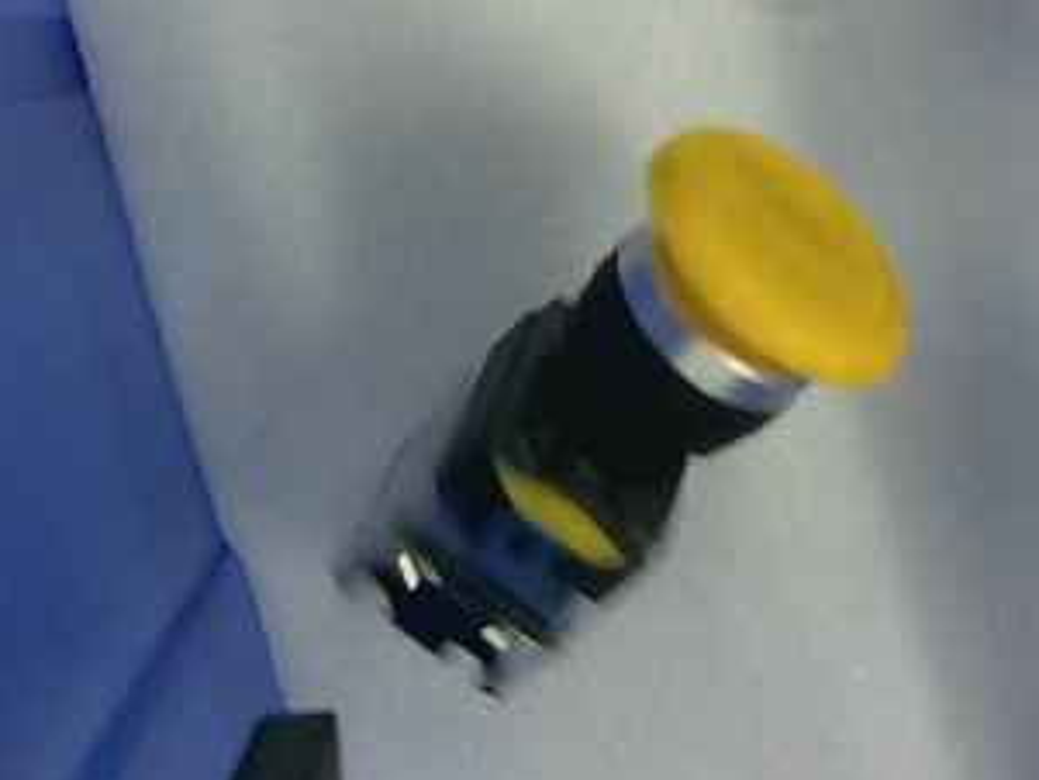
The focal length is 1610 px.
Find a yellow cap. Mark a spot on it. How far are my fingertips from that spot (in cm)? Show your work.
Where the fingertips would meet: at (722, 768), depth ≈ 16.0 cm
Yellow cap: at (771, 257), depth ≈ 18.9 cm
Ahead = object depth - fingertip depth = 18.9 - 16.0 = 2.9 cm
Right of the fingertips ≈ 0.8 cm
Down from the fingertips ≈ -5.0 cm
Distance = √(ahead² + right² + down²) = √(2.9² + 0.8² + (-5.0)²) = 5.8 cm
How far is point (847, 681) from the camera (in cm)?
25.0
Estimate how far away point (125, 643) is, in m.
0.196
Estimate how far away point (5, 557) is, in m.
0.170
